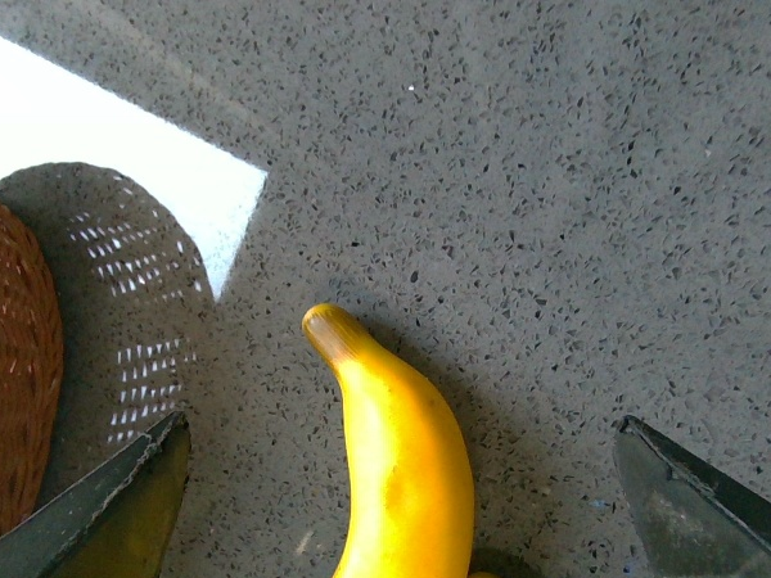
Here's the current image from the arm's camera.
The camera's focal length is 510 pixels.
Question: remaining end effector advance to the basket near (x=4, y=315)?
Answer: 9.2 centimeters

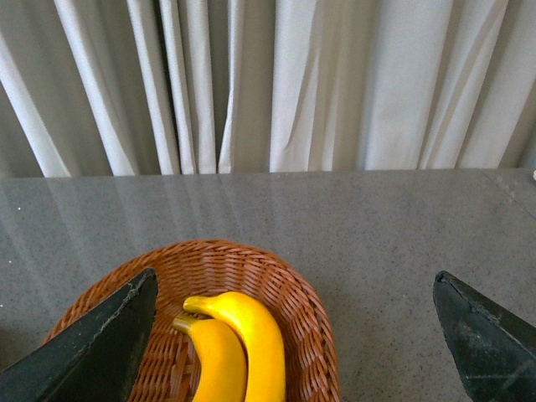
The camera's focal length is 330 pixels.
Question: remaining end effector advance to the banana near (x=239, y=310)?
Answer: 15.1 centimeters

